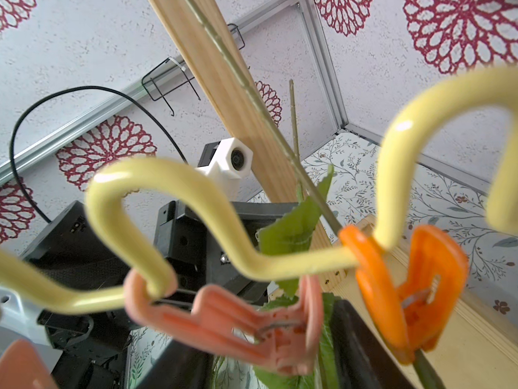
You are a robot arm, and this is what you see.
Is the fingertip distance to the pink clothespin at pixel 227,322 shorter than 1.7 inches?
Yes

